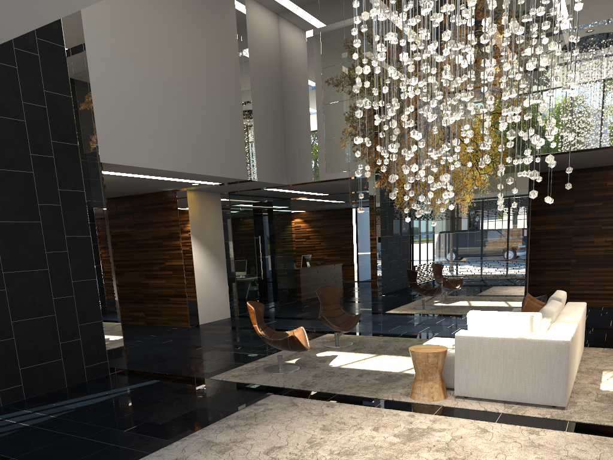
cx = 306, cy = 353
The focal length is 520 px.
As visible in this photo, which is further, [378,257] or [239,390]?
[378,257]

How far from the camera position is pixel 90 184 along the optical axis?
667 cm

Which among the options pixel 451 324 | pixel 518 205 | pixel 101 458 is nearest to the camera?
pixel 101 458

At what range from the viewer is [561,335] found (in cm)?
476

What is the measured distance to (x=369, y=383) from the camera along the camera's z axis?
5962 mm

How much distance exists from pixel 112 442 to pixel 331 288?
4776 mm

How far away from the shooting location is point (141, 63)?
7.24 metres

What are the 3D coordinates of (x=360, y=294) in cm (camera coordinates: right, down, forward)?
(164, -180, 1561)

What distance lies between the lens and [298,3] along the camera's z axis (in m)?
9.52

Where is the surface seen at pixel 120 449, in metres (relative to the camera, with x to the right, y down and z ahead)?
(-1.59, 0.81, 4.40)

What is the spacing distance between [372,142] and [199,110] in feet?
9.39

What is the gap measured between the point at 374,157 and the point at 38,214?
524 centimetres

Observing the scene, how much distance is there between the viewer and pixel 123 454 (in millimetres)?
4296

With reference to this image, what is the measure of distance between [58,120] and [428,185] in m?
5.35

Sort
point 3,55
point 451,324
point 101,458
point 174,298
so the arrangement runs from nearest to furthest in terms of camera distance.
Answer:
point 101,458
point 3,55
point 451,324
point 174,298

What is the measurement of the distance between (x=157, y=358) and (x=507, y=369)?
17.1 feet

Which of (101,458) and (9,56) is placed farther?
(9,56)

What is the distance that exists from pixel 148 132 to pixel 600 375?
6750mm

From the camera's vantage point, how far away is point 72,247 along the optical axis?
6.52m

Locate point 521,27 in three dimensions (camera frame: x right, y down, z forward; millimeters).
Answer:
(1119, -1696, 2685)

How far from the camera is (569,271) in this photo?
10914mm

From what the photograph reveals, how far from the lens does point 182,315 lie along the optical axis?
1098 centimetres

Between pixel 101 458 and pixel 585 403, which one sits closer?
pixel 101 458
